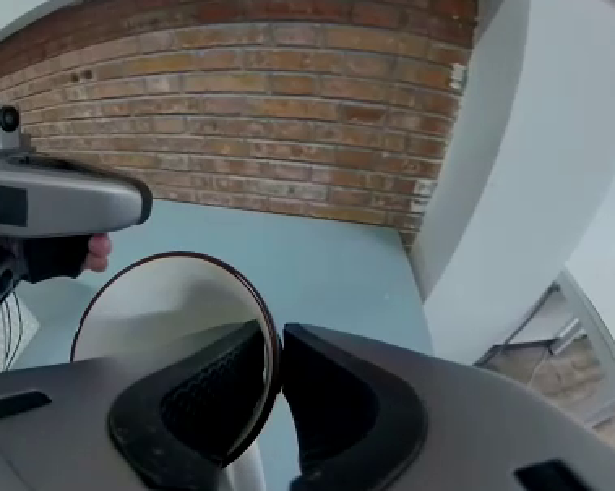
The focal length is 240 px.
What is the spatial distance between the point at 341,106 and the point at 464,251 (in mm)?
459

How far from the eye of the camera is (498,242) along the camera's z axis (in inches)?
20.62

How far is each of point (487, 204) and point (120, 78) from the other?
994mm

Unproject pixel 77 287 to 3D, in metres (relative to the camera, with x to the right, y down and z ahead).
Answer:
(-0.515, 0.119, 0.421)

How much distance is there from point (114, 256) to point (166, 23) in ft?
2.068

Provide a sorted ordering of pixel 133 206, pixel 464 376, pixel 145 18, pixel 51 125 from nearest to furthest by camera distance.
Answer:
pixel 464 376, pixel 133 206, pixel 145 18, pixel 51 125

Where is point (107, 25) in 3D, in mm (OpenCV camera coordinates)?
(-533, -586, 364)

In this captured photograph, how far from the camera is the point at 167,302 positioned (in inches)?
4.61

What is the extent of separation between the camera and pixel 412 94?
503mm

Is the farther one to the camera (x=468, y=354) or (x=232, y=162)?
(x=468, y=354)

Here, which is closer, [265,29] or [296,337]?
[296,337]

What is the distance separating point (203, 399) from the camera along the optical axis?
0.074 meters

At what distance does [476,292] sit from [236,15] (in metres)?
0.942

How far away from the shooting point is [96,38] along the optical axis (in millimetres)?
381

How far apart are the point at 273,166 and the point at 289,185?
75 millimetres

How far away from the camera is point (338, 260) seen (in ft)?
2.067

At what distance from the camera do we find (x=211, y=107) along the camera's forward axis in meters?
0.542

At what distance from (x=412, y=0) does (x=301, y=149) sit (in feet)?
1.481

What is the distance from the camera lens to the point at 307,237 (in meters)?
0.686

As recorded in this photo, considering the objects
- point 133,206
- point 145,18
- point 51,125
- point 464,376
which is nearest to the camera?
point 464,376

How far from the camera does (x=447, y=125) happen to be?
0.543 meters

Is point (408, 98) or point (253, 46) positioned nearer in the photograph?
point (253, 46)

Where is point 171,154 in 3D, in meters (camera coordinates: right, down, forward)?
(-0.412, -0.269, 0.636)
